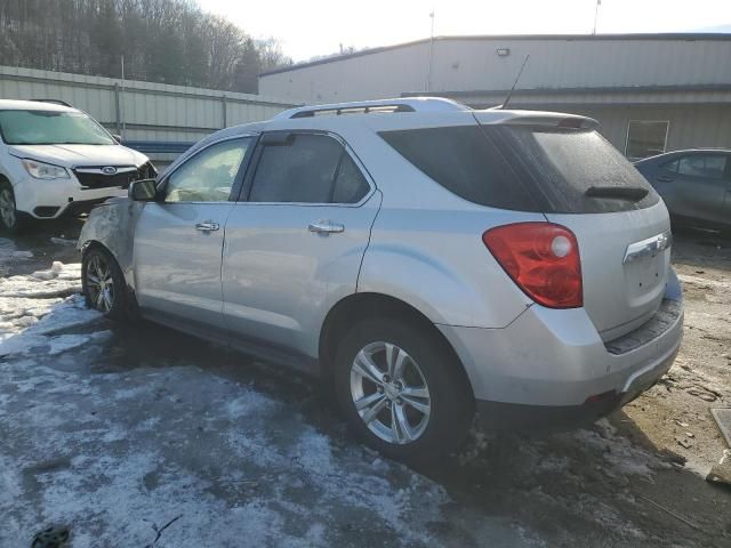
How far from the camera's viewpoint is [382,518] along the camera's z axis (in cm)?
255

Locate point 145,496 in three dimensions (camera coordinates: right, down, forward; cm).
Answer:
(-101, 102, 265)

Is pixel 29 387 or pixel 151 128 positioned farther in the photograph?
pixel 151 128

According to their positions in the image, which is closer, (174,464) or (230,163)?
(174,464)

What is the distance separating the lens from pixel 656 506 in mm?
2713

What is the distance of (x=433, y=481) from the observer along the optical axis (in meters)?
2.84

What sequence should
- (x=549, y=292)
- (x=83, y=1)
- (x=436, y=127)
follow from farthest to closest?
1. (x=83, y=1)
2. (x=436, y=127)
3. (x=549, y=292)

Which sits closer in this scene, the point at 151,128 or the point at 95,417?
the point at 95,417

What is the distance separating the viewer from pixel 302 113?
369cm

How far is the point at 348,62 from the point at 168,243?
89.9 feet

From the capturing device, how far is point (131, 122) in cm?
1708

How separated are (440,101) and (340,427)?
191 centimetres

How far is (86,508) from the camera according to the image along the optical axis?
255cm

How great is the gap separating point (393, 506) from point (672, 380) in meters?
2.58

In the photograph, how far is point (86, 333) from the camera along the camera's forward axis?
476 cm

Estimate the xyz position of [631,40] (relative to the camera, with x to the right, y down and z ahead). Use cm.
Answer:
(909, -800, 1983)

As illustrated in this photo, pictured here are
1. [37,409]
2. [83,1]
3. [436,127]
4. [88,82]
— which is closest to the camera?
[436,127]

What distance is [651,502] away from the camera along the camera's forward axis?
2738mm

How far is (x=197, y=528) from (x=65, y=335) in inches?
114

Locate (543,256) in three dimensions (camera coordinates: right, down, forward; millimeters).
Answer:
(745, -74, 2428)

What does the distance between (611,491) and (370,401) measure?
49.5 inches

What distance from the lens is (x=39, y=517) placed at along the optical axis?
2477 mm

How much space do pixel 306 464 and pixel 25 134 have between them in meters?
8.29
